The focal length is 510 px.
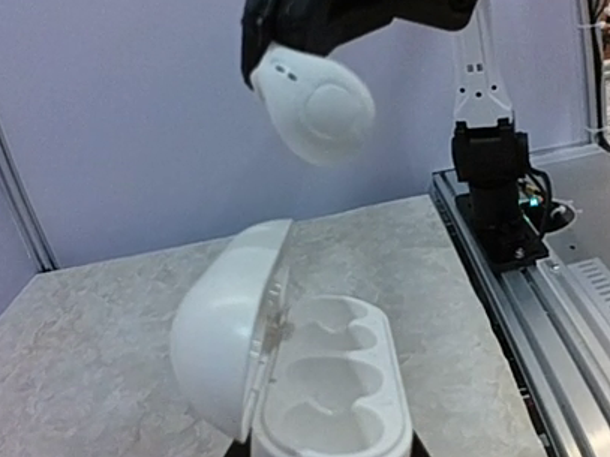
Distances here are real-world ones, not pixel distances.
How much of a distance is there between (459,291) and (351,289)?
0.124 m

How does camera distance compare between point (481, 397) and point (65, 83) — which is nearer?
point (481, 397)

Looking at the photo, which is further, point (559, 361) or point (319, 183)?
point (319, 183)

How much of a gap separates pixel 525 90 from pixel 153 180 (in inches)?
24.75

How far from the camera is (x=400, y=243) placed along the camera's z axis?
64.4 centimetres

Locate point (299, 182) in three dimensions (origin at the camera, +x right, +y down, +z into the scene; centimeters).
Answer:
(-1.0, -7.5, 81.8)

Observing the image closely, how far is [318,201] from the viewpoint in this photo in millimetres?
831

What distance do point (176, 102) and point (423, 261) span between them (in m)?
0.456

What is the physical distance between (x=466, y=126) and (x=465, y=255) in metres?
0.171

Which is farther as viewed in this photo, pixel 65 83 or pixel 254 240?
pixel 65 83

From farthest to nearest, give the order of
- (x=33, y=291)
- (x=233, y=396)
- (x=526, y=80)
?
(x=33, y=291) > (x=526, y=80) > (x=233, y=396)

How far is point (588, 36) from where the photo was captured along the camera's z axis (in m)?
0.676

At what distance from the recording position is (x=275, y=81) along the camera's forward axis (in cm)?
7.7

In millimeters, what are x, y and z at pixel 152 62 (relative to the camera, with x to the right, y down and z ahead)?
(-242, -258, 748)

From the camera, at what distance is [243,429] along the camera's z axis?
68 millimetres

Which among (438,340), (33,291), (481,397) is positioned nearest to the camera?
(481,397)

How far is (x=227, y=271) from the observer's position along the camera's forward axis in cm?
8.3

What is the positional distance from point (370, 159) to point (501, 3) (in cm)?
32.1

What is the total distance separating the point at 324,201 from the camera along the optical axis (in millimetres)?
830

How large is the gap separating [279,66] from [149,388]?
19.37 inches

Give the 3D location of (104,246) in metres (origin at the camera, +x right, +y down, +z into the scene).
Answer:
(-0.372, 0.037, 0.899)

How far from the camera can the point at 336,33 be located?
10.7 centimetres

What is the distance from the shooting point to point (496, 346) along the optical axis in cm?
43.1
